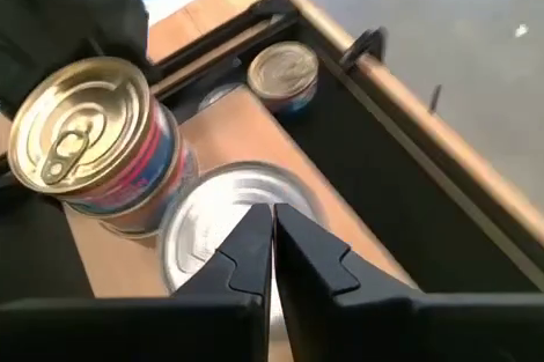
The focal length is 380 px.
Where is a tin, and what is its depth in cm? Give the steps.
Position in the image: (89, 155)
Opposite edges: (65, 200), (128, 62)
Size in pixels = √((128 − 65)² + (200 − 62)²) = 152 px
True size ≈ 8.7 cm
Depth = focal length × true size / size in pixels = 380 × 8.7 / 152 = 21.7 cm
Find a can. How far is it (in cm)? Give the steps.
Position in the image: (282, 68)
Opposite edges: (248, 77), (316, 77)
Size in pixels = 316 − 248 = 68 px
True size ≈ 8.7 cm
Depth = focal length × true size / size in pixels = 380 × 8.7 / 68 = 48.6 cm
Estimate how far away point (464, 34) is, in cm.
149.0
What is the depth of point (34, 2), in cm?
21.9
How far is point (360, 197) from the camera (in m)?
0.424
